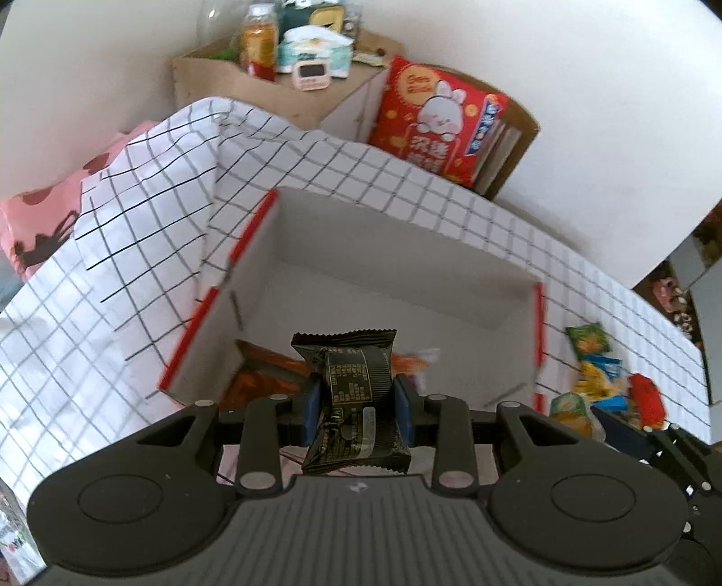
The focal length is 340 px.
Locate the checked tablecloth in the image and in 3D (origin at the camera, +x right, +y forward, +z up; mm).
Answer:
(136, 280), at (-252, 324, 24)

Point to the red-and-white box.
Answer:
(497, 289)

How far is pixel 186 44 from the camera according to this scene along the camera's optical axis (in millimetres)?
463

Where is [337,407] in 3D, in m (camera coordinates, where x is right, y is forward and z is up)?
(-0.008, 0.124, -0.040)

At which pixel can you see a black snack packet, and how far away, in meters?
(354, 397), 0.125 meters

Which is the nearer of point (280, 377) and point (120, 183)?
point (280, 377)

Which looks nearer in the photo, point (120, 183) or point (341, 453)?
point (341, 453)

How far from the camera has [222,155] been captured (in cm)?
42.6

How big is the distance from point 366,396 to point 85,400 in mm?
306

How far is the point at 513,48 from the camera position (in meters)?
0.692

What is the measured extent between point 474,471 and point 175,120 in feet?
1.833

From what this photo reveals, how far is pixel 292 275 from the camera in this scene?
36.7cm

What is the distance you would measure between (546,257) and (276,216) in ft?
1.358

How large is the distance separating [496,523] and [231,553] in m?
0.046

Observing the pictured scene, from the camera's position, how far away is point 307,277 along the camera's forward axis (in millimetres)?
370

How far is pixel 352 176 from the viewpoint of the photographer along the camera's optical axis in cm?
47.9

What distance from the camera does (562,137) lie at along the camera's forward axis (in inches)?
33.17

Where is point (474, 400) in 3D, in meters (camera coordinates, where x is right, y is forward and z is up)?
(0.123, 0.331, -0.104)

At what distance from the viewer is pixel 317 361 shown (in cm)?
13.5

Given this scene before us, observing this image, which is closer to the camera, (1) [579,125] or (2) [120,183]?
(2) [120,183]
